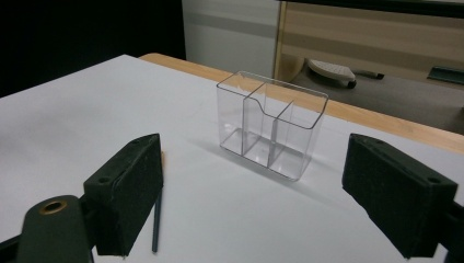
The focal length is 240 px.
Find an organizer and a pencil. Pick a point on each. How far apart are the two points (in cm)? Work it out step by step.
Organizer: at (273, 123), depth ≈ 27.6 cm
Pencil: at (155, 219), depth ≈ 25.9 cm
Difference across the image ≈ 16.8 cm
Depth difference = 27.6 − 25.9 = 1.7 cm
Distance = √(difference across the image² + depth difference²) = √(16.8² + 1.7²) = 16.9 cm
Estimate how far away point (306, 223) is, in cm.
25.8
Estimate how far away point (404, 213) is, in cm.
7.1
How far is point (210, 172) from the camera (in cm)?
31.8
